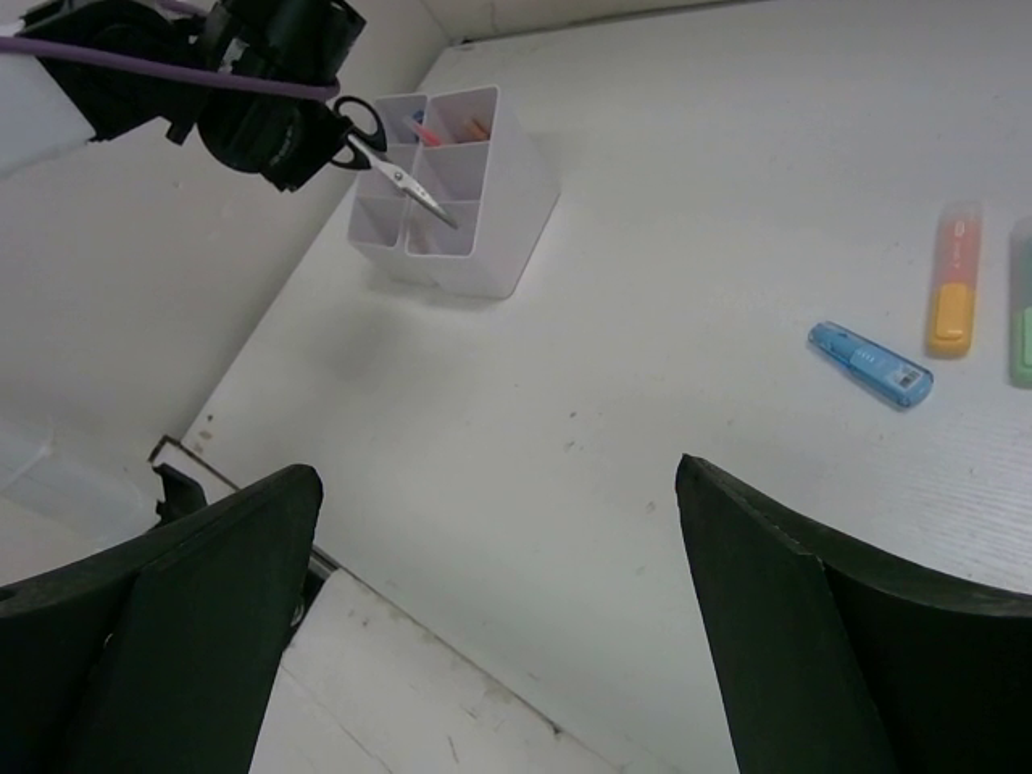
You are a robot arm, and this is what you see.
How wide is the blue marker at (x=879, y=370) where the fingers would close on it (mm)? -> Best guess: 26 mm.
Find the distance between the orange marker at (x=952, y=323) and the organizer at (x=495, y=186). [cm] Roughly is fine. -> That's roughly 38 cm.
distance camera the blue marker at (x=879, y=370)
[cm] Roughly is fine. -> Its depth is about 41 cm.
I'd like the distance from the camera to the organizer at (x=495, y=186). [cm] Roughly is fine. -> Maybe 58 cm.
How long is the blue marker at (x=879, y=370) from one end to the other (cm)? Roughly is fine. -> Somewhere around 8 cm.
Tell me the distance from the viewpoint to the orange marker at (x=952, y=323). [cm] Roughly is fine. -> Somewhere near 40 cm.
